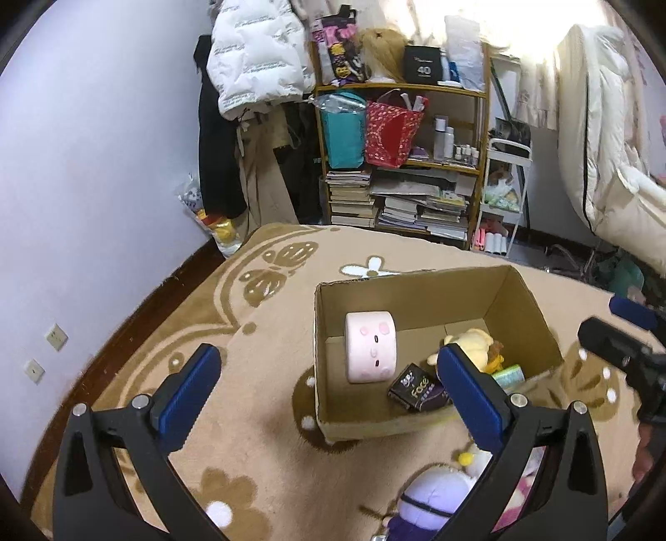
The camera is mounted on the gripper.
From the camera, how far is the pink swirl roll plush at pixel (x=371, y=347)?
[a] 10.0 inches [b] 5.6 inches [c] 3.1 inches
a

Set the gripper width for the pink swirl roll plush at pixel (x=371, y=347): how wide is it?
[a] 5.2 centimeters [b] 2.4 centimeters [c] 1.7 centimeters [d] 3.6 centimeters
a

